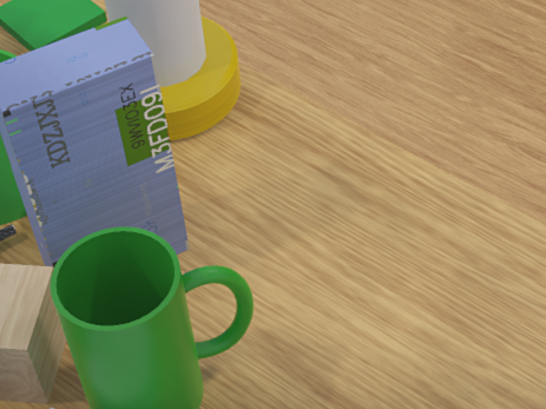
From where the camera stands, is the tile at x=48, y=14 or the box at x=87, y=138 closer?
The box.
Depth reading at the spot at pixel x=77, y=149 (centimeters)?
65.1 centimetres.
Can you see whether the spot at pixel x=537, y=11 or the spot at pixel x=452, y=334 is farther from the camera?
The spot at pixel x=537, y=11.
How far does the spot at pixel x=228, y=55 lie from the point of view of this shot (centimeters)?
82.8 centimetres.
In this picture, how far from the camera is the spot at pixel x=173, y=71 (centimeters)?
80.4 centimetres.
Is the spot at pixel x=0, y=287 less than 30 centimetres from the camera? Answer yes or no.
No.
